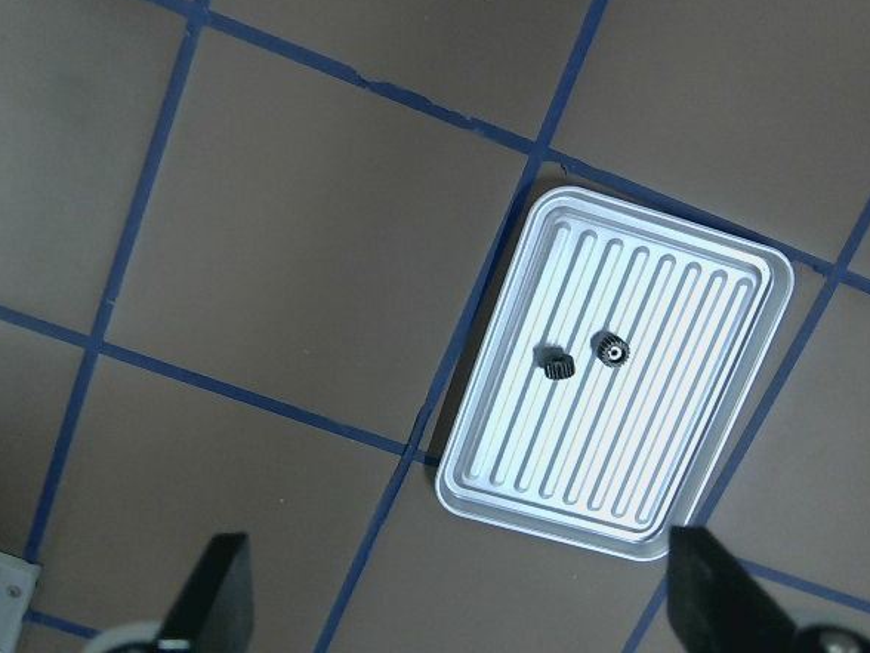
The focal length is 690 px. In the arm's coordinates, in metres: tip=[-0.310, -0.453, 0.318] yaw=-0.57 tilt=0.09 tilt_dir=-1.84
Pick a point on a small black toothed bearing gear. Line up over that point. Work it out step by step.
Small black toothed bearing gear: pixel (613, 350)
Spot straight below the gripper: (409, 288)
Offset right in the image ≈ 0.146 m
Offset up in the image ≈ -0.049 m
Image right, in the arm's axes = (cos(yaw), sin(yaw)) = (cos(-0.57), sin(-0.57)) = (0.842, -0.540)
Image up, in the arm's axes = (-sin(yaw), cos(yaw)) = (0.540, 0.842)
Move = offset right × image right + offset up × image up = 0.146 × (0.842, -0.540) + (-0.049) × (0.540, 0.842) = (0.096, -0.120) m
Target = tip + move = (-0.310, -0.453) + (0.096, -0.120) = (-0.214, -0.573) m
Length of the move = √(0.096² + (-0.120)²) = 0.154 m
Lined up before moving (within 0.02 m)? 0.154 ≥ 0.02, so no
